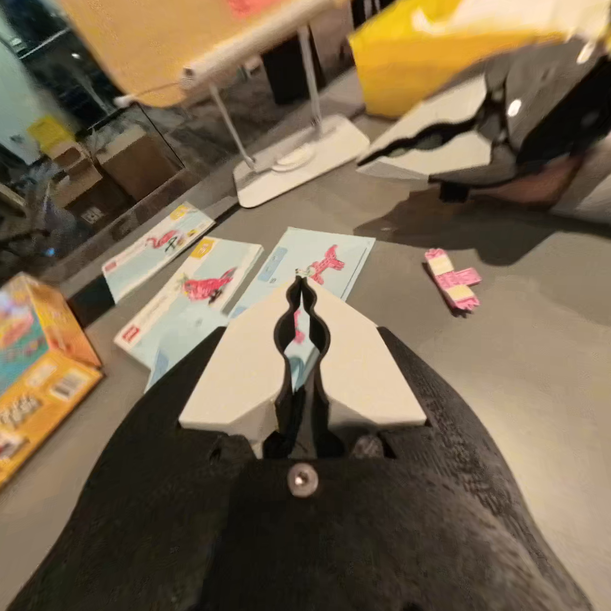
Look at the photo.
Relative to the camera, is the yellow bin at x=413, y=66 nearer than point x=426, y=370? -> No.
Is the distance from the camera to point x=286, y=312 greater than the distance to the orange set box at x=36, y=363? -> No.
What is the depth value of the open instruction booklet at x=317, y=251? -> Around 31.4 centimetres.
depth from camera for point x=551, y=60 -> Around 16.6 centimetres.
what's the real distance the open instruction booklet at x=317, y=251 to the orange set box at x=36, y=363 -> Around 33.3 centimetres.
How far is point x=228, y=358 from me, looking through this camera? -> Around 8.3 centimetres.
